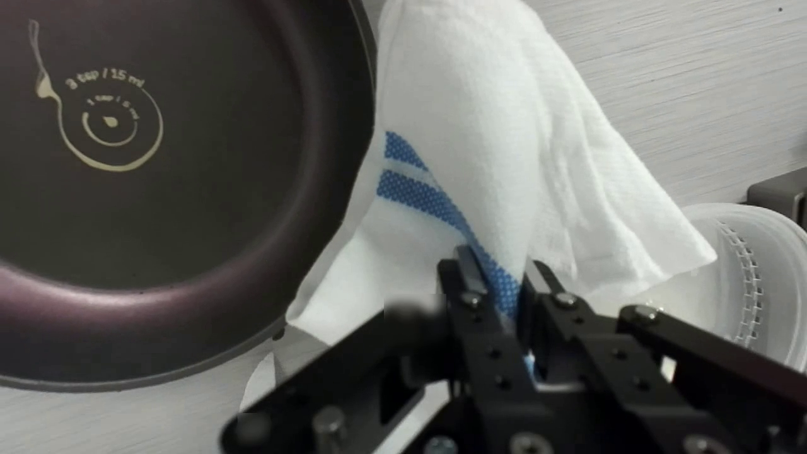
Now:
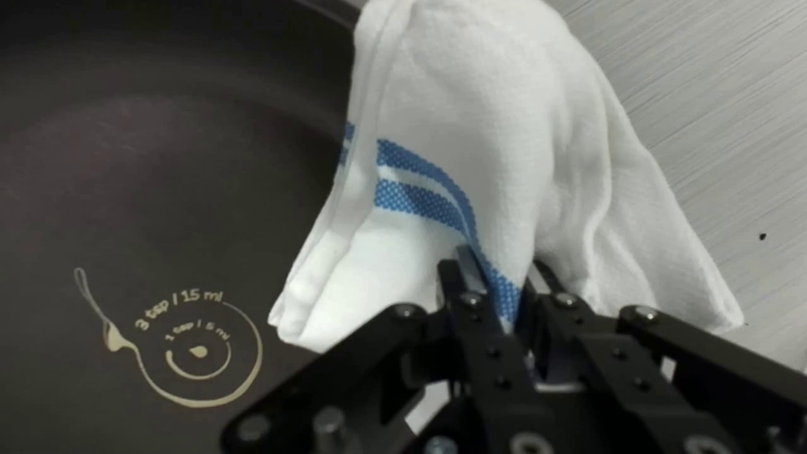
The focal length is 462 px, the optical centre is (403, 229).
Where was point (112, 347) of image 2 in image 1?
[40, 93]
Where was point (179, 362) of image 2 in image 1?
[92, 125]
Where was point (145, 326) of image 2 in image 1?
[73, 86]
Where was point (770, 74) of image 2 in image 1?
hidden
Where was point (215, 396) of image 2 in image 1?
[113, 164]
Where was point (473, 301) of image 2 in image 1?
on the gripper
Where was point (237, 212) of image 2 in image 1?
[174, 22]
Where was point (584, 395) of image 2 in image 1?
on the gripper
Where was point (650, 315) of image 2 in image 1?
on the gripper
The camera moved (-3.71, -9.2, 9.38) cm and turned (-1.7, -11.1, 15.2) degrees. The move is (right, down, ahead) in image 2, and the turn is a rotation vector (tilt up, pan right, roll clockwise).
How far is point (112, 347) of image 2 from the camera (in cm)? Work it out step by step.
In image 1: (40, 93)
Lens distortion: small
Without the rotation = (40, 93) rotated by (1.7, 11.1, -15.2) degrees = (144, 173)
Shift in y = 173 - 347 = -174 px
Pixels from centre = 173 - 229 = -56 px
Depth = (focal length * move down - pixels from centre * move ahead) / shift = (462 * (-9.2) - (-56) * 9.38) / (-174) = (-4250.4 - (-525.28)) / (-174) = -3725.12 / (-174) = 21.4 cm
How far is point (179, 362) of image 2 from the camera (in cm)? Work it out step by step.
In image 1: (92, 125)
Lens distortion: small
Without the rotation = (92, 125) rotated by (1.7, 11.1, -15.2) degrees = (191, 188)
Shift in y = 188 - 362 = -174 px
Pixels from centre = 188 - 229 = -41 px
Depth = (focal length * move down - pixels from centre * move ahead) / shift = (462 * (-9.2) - (-41) * 9.38) / (-174) = (-4250.4 - (-384.58)) / (-174) = -3865.82 / (-174) = 22.2 cm
